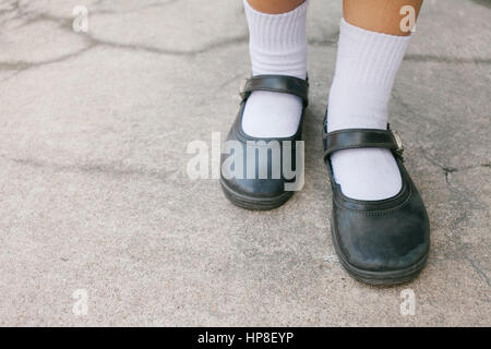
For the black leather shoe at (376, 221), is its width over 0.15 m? No.
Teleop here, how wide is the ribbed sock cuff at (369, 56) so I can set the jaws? 5.8 cm.
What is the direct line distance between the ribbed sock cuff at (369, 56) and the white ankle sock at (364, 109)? 5.2 cm.
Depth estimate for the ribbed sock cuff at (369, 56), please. 59.3 cm.
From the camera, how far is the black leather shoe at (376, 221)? 57.7 cm.
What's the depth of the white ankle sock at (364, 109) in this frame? 61.6 cm.
